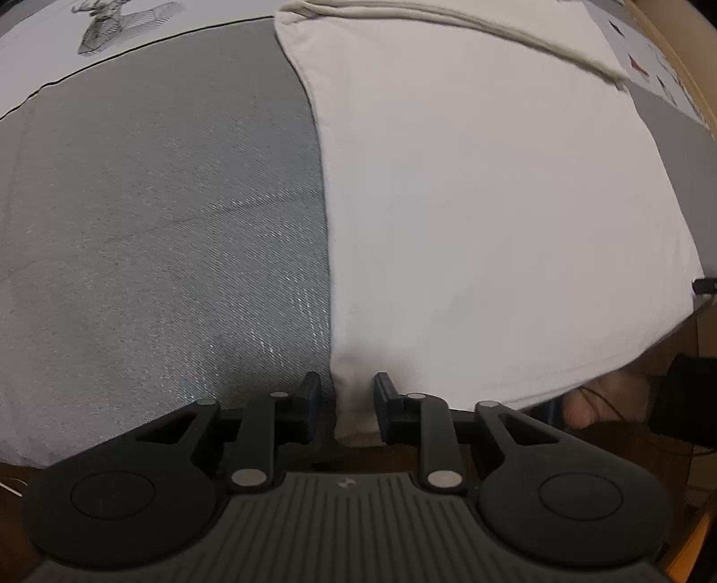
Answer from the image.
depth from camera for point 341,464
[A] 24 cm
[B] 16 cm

B

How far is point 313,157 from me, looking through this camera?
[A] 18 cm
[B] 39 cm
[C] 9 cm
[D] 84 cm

A

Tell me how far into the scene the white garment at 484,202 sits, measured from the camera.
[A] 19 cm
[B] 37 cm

A

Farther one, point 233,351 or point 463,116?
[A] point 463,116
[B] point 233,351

A

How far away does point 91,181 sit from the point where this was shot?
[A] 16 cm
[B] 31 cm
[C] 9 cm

A

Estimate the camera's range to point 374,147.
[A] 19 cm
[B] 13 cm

A

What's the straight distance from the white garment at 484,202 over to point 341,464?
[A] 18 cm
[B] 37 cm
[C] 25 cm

A

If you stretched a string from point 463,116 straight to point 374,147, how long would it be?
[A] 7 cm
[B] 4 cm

A

